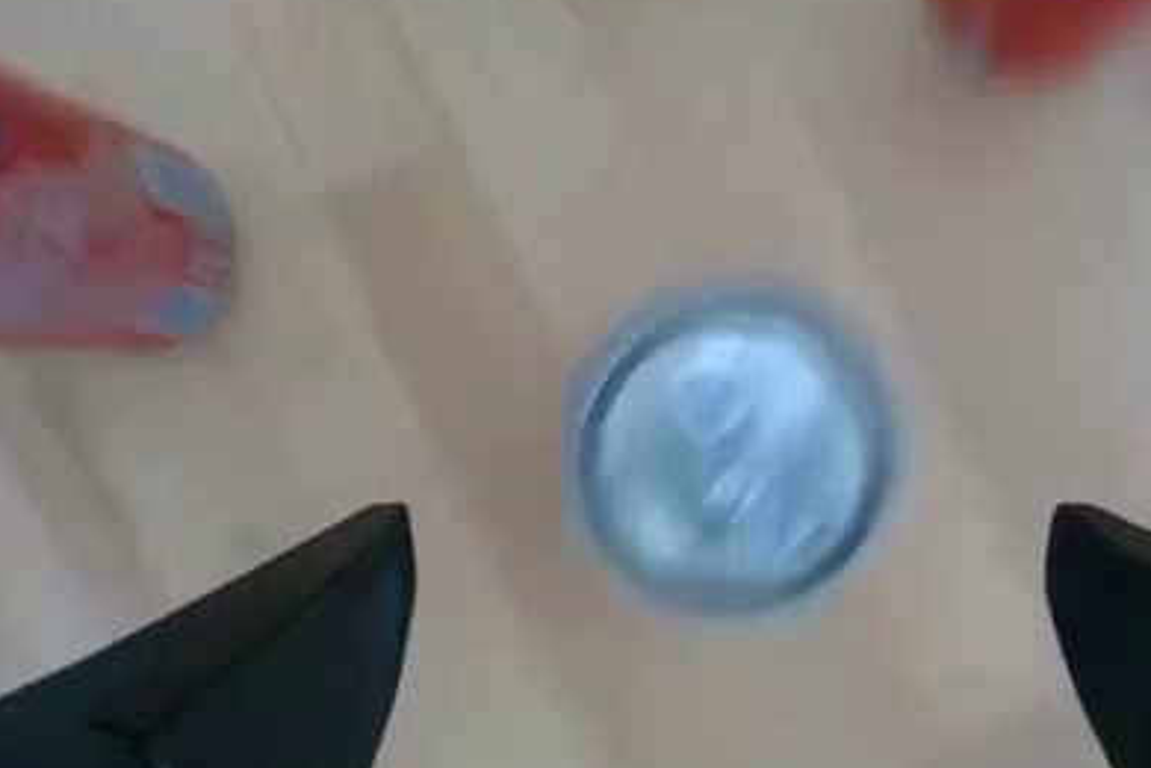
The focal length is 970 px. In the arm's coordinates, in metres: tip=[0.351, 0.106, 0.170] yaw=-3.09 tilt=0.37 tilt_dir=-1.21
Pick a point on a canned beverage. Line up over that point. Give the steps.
Canned beverage: at (730, 441)
Spot straight below the gripper: (761, 453)
Offset right in the image ≈ -0.009 m
Offset up in the image ≈ 0.003 m
Image right, in the arm's axes = (cos(yaw), sin(yaw)) = (cos(-3.09), sin(-3.09)) = (-0.999, -0.052)
Image up, in the arm's axes = (-sin(yaw), cos(yaw)) = (0.052, -0.999)
Move = offset right * image right + offset up * image up = -0.009 * (-0.999, -0.052) + 0.003 * (0.052, -0.999) = (0.009, -0.003) m
New position = tip + move = (0.351, 0.106) + (0.009, -0.003) = (0.360, 0.103) m
Length of the move = sqrt(0.009^2 + (-0.003)^2) = 0.009 m
Lined up to begin with (within 0.02 m)? 0.009 < 0.02, so yes
